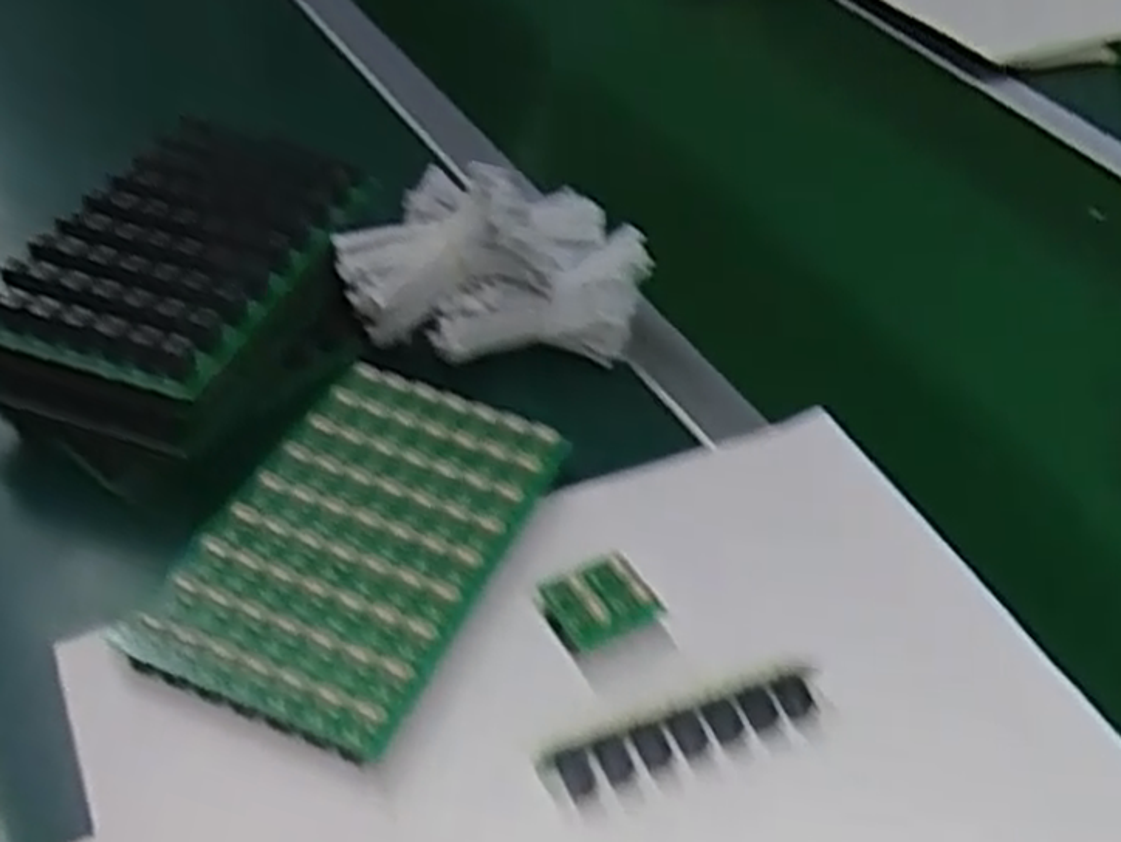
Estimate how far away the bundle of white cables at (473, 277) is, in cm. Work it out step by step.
Edge pixels: (332, 236), (636, 306)
True size ≈ 16.7 cm
Apparent size = √((636 - 332)² + (306 - 236)²) = 312 px
Focal length ≈ 1200 px
Distance = focal length · true size / apparent size = 1200 · 16.7 / 312 = 64.2 cm
